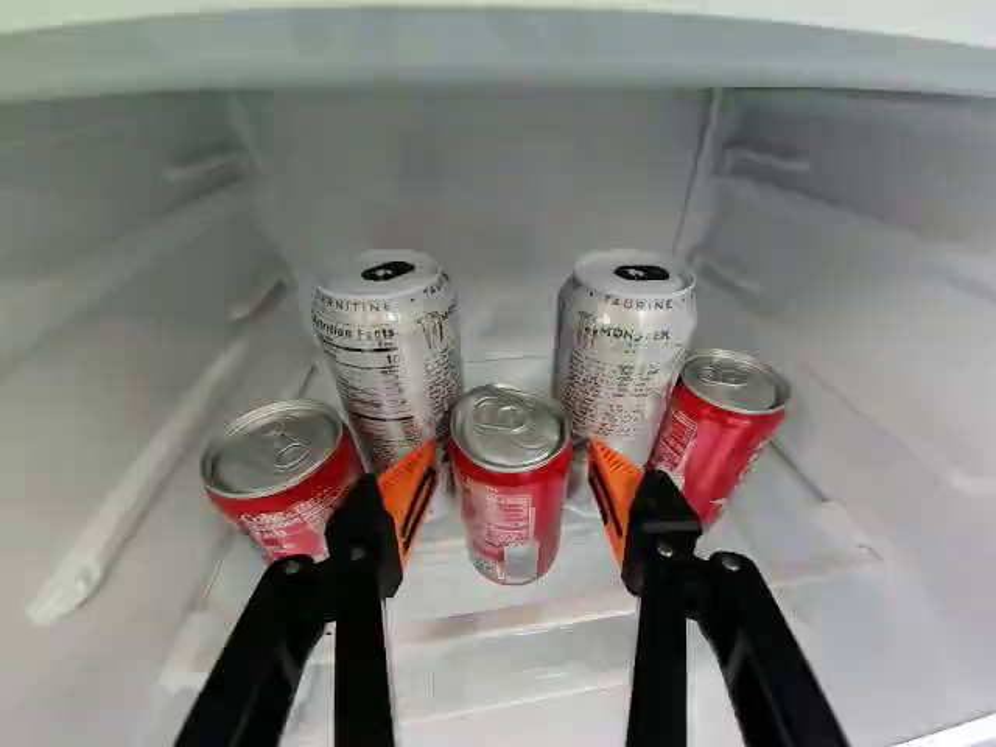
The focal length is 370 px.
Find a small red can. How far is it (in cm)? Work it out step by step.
Position in the image: (512, 505)
Edge pixels: (455, 481), (566, 489)
Size in the image = √((566 − 455)² + (489 − 481)²) = 111 px
Actual size ≈ 5.0 cm
Depth = focal length × actual size ÷ size in the image = 370 × 5.0 ÷ 111 = 16.7 cm
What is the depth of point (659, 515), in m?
0.127
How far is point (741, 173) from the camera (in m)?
0.303
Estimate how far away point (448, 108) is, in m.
0.288
